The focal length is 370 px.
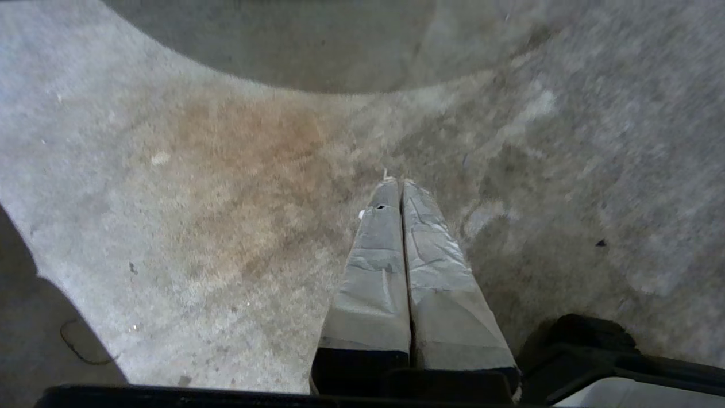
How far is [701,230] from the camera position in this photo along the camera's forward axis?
0.564 metres

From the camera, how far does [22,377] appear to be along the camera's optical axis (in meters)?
0.554

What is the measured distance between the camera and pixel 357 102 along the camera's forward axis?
0.555 m

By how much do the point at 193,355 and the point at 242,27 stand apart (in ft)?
1.627

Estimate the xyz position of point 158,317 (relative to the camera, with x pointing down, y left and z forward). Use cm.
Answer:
(17.1, 30.7, 55.2)

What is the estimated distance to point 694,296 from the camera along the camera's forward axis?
22.22 inches

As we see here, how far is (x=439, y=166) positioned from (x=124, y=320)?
20.81 inches

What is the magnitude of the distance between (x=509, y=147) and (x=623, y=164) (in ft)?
0.588

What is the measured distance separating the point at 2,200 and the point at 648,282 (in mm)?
989

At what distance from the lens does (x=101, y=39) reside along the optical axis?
55.0 cm

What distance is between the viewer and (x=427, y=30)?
557mm

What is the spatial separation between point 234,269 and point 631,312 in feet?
1.996

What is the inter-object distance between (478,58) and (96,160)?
59.1cm

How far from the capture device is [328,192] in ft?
1.820

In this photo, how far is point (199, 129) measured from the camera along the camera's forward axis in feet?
1.808

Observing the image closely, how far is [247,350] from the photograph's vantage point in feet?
1.812

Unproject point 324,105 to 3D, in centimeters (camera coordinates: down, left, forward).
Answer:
(-14.6, 5.6, 55.5)

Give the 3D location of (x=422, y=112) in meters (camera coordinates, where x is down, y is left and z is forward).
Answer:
(-0.137, -0.089, 0.557)
